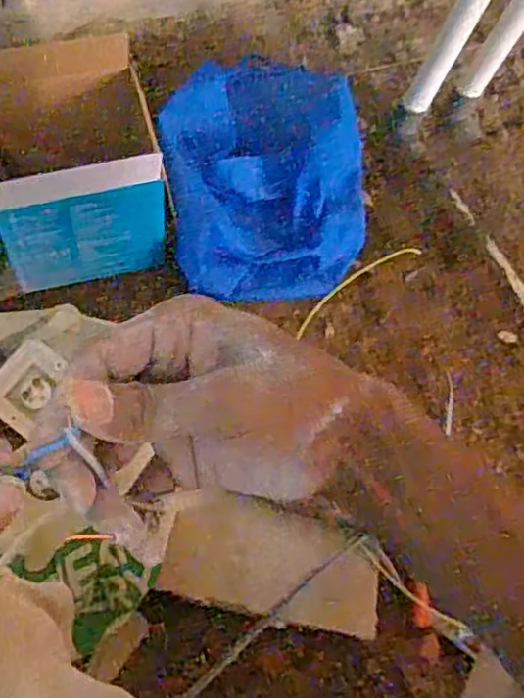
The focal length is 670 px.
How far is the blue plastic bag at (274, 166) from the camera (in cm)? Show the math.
Opposite edges: (260, 60), (260, 301)
Physical span ≈ 29.6 cm
Apparent span = 301 − 60 = 241 px
Distance from the camera = focal length × physical span ÷ apparent span = 670 × 29.6 ÷ 241 = 82.3 cm
